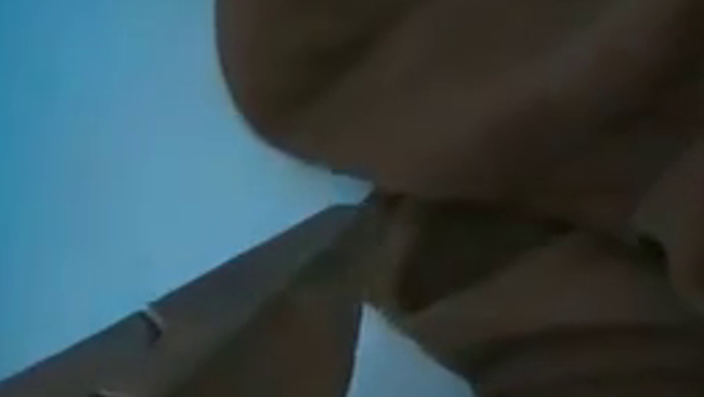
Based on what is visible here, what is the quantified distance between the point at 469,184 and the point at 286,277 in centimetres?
10.8

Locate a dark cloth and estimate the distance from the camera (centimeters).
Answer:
(579, 110), 17.9 centimeters

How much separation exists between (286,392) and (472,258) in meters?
0.113

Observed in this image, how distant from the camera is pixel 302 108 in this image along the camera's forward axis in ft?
0.708

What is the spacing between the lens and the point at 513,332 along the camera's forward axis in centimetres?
18.5

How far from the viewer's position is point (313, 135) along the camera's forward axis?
0.214m

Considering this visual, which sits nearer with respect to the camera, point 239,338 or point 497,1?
point 239,338

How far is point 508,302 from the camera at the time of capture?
18.7cm

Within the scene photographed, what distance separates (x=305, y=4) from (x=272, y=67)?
0.017 m

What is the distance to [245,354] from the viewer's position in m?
0.078

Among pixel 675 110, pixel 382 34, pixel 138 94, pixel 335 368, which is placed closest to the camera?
pixel 335 368

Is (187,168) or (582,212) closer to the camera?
(582,212)

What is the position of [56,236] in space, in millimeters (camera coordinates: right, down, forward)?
(-73, 9, 249)

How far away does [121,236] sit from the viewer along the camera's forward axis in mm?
245

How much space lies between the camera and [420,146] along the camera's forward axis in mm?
196

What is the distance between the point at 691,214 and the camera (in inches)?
6.68

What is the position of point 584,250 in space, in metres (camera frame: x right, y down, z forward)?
(0.049, 0.011, 0.186)

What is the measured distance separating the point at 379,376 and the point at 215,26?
9.3cm
